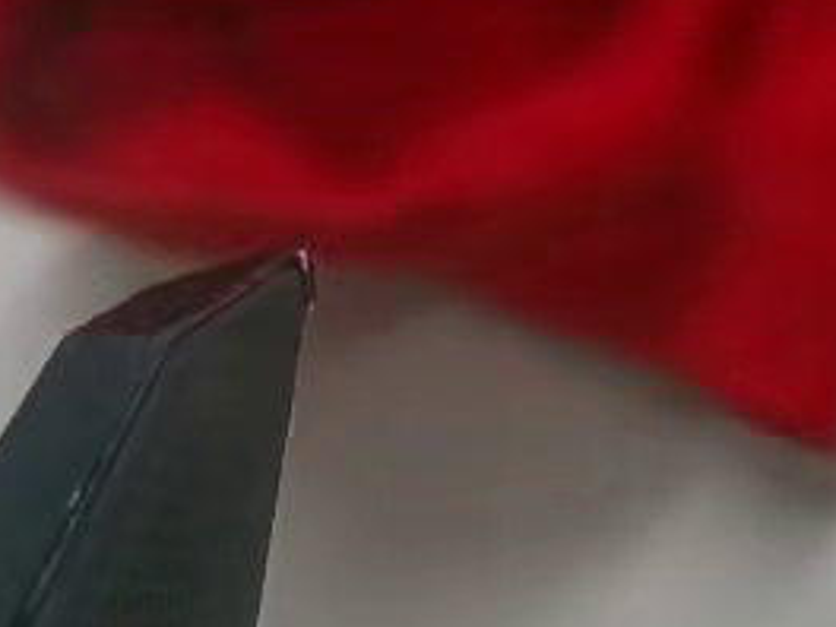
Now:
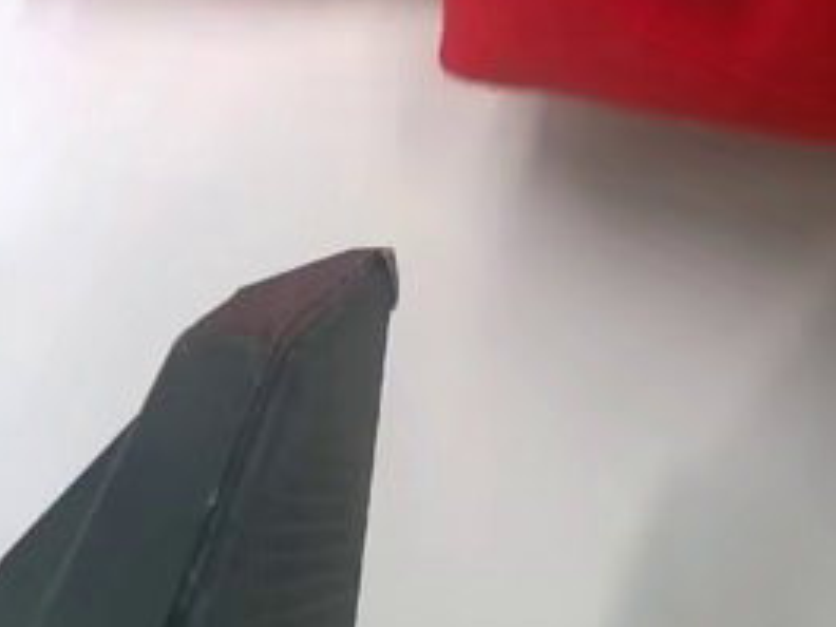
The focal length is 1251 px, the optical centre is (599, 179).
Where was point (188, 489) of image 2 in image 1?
on the gripper
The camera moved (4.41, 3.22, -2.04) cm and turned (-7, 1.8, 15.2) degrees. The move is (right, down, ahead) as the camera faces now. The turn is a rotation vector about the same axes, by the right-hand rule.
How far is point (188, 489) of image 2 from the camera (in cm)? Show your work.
In image 1: it moves with the camera, so can't triangulate
Depth by eye ≈ 6.5 cm
